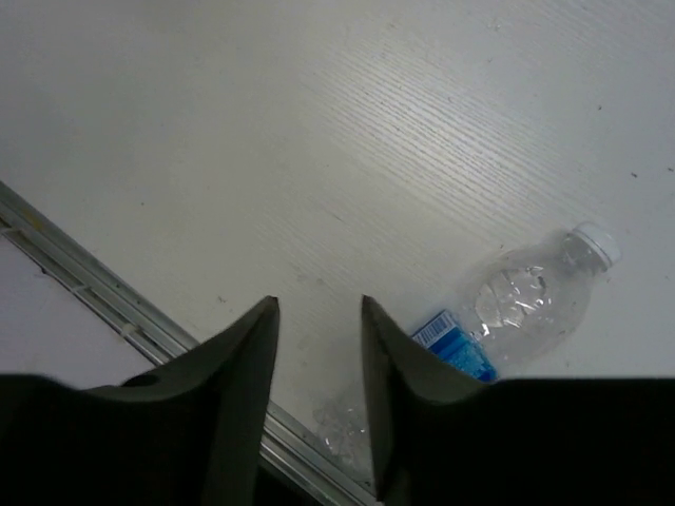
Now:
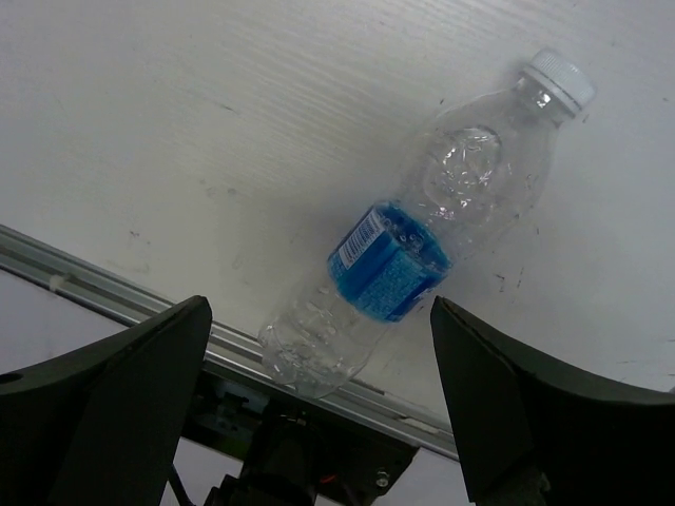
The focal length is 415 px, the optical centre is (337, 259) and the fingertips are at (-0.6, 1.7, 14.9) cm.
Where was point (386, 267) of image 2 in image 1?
[454, 355]
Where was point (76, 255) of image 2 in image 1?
[159, 308]
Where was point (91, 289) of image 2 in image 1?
[152, 343]
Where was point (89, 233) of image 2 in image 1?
[179, 292]
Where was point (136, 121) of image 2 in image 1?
[261, 213]
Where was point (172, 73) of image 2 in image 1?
[303, 186]
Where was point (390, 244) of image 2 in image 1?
[460, 337]
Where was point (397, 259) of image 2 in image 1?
[464, 351]
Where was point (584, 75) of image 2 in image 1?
[615, 242]
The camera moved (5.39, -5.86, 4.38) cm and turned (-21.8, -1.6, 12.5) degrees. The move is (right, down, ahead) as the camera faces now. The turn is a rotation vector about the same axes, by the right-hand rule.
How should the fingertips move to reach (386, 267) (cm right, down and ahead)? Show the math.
Same point in image 1: (454, 355)
Lens distortion: small
With the camera's turn undone = (454, 355) rotated by (21.8, 1.6, -12.5) degrees = (467, 167)
Shift in y = 167 - 267 = -100 px
Pixels from centre = 167 - 259 = -92 px
Depth = (focal length × move down - pixels from centre × move ahead) / shift = (415 × (-5.86) - (-92) × 4.38) / (-100) = (-2431.9 - (-402.96)) / (-100) = -2028.94 / (-100) = 20.3 cm
Right of the camera = (x - centre x) × depth / focal length = (386 - 337) × 20.3 / 415 = 2.4 cm
Down from the camera = (y - centre y) × depth / focal length = (267 - 259) × 20.3 / 415 = 0.4 cm
From the fingertips = (right, down, depth) - fingertips = (2.4, 0.4, 20.3) - (-0.6, 1.7, 14.9) = (3.0, -1.3, 5.4) cm
Between the fingers? no
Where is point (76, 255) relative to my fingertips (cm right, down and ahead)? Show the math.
Same point in image 1: (159, 308)
Lens distortion: small
With the camera's turn undone = (159, 308) rotated by (21.8, 1.6, -12.5) degrees = (168, 186)
Shift in x = 168 - 76 = 92 px
Pixels from centre = 168 - 337 = -169 px
Depth = (focal length × move right - pixels from centre × move ahead) / shift = (415 × 5.39 - (-169) × 4.38) / 92 = (2236.85 - (-740.22)) / 92 = 2977.07 / 92 = 32.4 cm
Right of the camera ≈ -20.7 cm
Down from the camera ≈ -0.3 cm
From the fingertips = (right, down, depth) - fingertips = (-20.7, -0.3, 32.4) - (-0.6, 1.7, 14.9) = (-20.1, -2.0, 17.5) cm
Between the fingers? no
